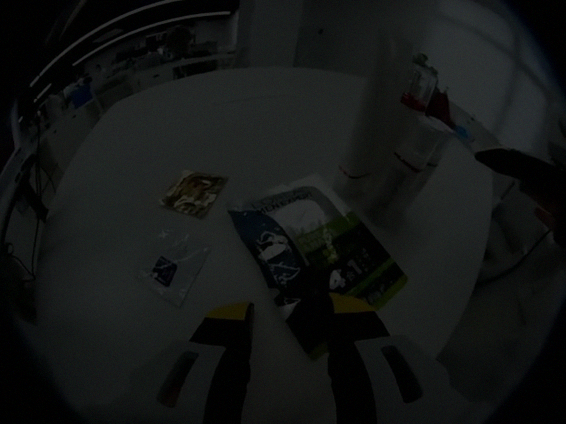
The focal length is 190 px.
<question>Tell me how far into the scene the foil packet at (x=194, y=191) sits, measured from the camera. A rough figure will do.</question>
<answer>20 cm.</answer>
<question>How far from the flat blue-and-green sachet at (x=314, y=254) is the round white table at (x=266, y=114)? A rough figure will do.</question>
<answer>30 cm.</answer>
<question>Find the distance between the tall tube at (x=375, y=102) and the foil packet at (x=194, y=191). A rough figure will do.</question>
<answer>20 cm.</answer>
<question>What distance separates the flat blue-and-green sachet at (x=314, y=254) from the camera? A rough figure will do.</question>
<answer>16 cm.</answer>
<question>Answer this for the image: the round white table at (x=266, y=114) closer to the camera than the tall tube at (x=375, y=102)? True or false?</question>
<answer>False.</answer>
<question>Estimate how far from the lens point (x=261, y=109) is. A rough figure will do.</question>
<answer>36 cm.</answer>
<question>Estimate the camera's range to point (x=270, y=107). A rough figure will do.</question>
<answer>37 cm.</answer>
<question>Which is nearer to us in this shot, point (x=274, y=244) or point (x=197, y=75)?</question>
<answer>Point (x=274, y=244).</answer>
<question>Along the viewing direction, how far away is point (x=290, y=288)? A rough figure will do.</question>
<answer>14 cm.</answer>
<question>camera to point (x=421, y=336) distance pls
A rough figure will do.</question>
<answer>11 cm.</answer>
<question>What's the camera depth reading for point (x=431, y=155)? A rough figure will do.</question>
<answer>13 cm.</answer>
